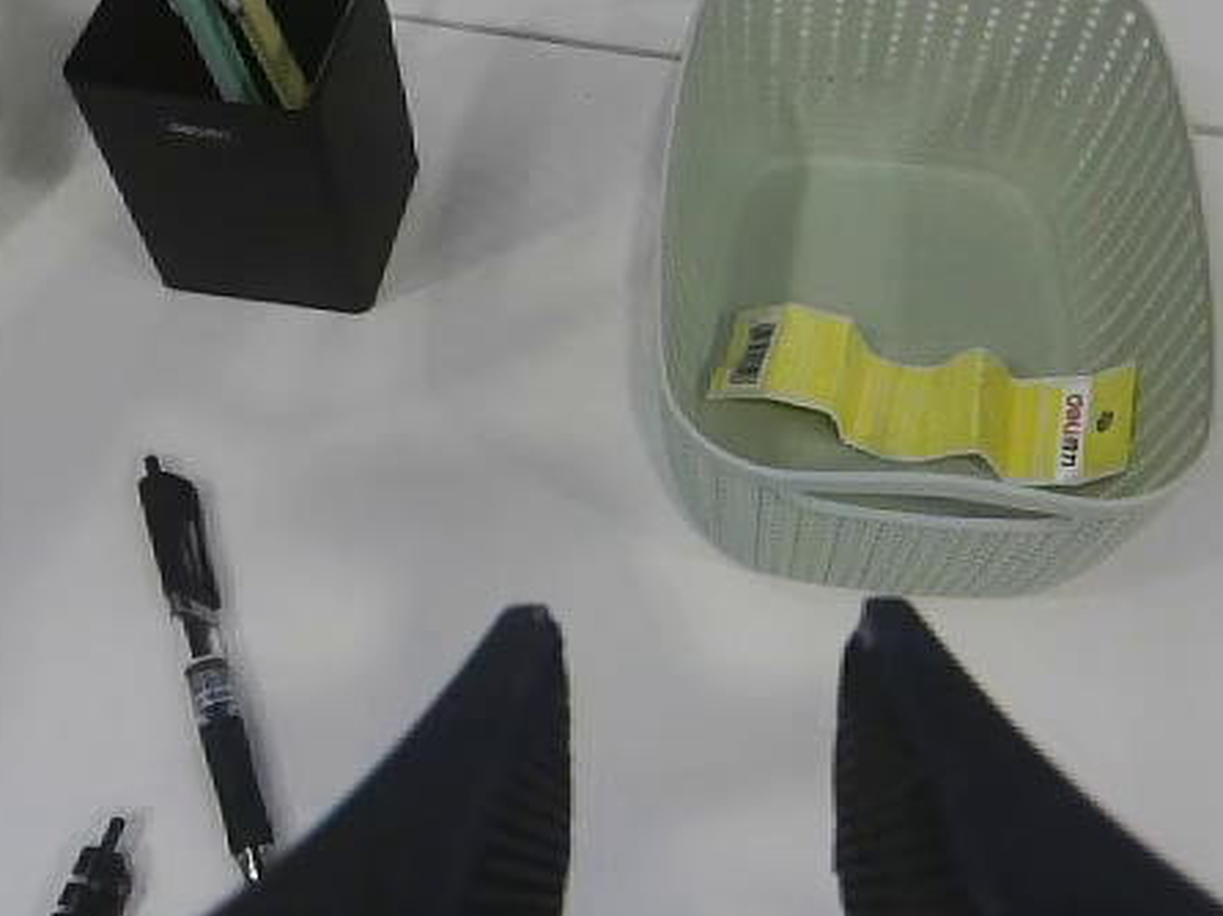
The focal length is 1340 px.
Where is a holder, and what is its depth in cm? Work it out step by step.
Location: (261, 204)
Opposite edges: (104, 156), (403, 99)
Size in pixels = sqrt((403 - 104)**2 + (156 - 99)**2) = 304 px
Real size ~ 9.6 cm
Depth = focal length * real size / size in pixels = 1340 * 9.6 / 304 = 42.3 cm
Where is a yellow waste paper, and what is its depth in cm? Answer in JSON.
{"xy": [1043, 431], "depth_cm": 43.7}
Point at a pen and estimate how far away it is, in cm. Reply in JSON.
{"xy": [171, 500], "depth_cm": 41.6}
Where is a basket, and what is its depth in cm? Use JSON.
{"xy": [952, 165], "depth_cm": 50.8}
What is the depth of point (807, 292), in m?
0.478
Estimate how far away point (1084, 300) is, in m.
0.465
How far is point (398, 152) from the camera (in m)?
0.475
